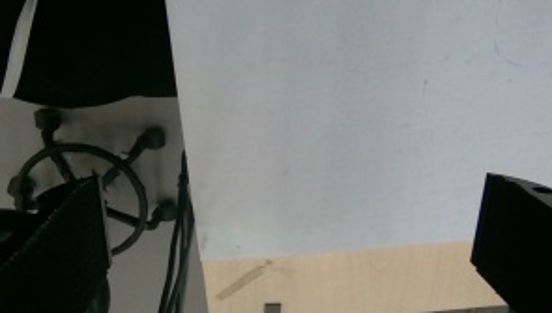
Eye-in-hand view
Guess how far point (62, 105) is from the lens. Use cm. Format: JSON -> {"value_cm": 52.2}
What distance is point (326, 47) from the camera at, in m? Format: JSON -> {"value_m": 0.386}
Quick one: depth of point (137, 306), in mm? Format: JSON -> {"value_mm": 1324}
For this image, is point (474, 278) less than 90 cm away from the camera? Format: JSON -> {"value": true}
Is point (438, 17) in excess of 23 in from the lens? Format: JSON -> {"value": false}
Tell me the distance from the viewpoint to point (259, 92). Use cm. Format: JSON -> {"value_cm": 39.4}
